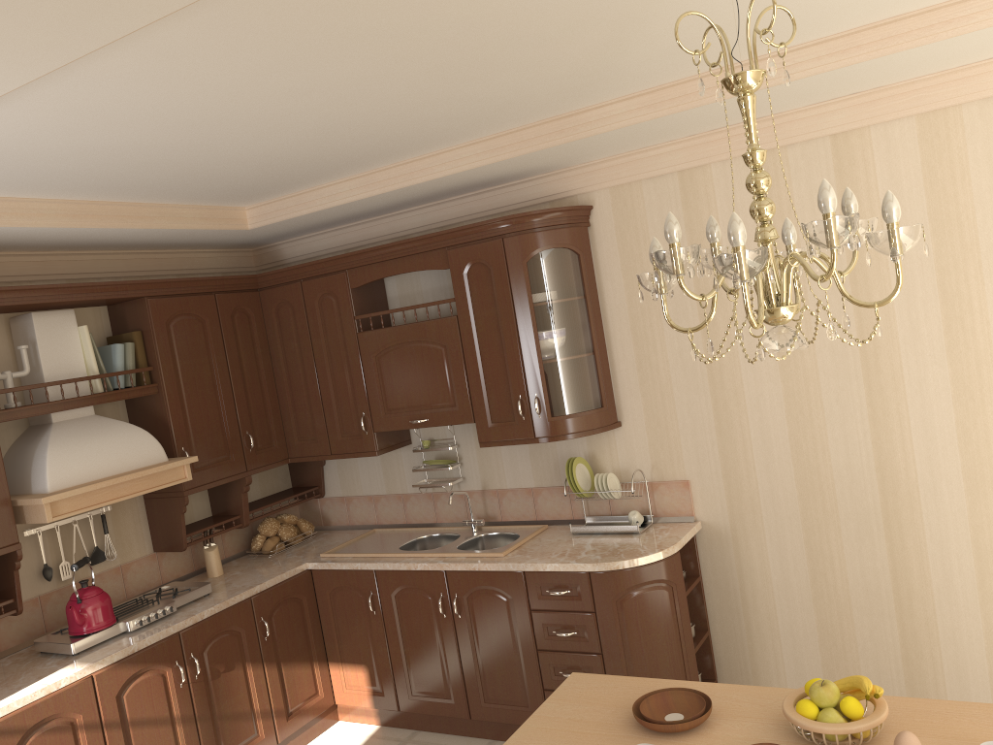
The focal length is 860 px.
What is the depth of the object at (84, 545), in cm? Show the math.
Endpoints: (75, 523), (87, 559)
True size ≈ 17.1 cm
Size in pixels = √((87 − 75)² + (559 − 523)²) = 38 px
Distance from the camera = focal length × true size ÷ size in pixels = 860 × 17.1 ÷ 38 = 387.0 cm
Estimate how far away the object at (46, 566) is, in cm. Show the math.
Endpoints: (40, 531), (48, 581)
True size ≈ 22.1 cm
Size in pixels = √((48 − 40)² + (581 − 531)²) = 51 px
Distance from the camera = focal length × true size ÷ size in pixels = 860 × 22.1 ÷ 51 = 372.7 cm
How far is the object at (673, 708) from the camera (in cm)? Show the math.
Endpoints: (639, 705), (706, 704)
True size ≈ 17.4 cm
Size in pixels = √((706 − 639)² + (705 − 704)²) = 67 px
Distance from the camera = focal length × true size ÷ size in pixels = 860 × 17.4 ÷ 67 = 223.3 cm
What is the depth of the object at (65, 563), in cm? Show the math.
Endpoints: (59, 526), (67, 579)
True size ≈ 23.6 cm
Size in pixels = √((67 − 59)² + (579 − 526)²) = 54 px
Distance from the camera = focal length × true size ÷ size in pixels = 860 × 23.6 ÷ 54 = 375.9 cm
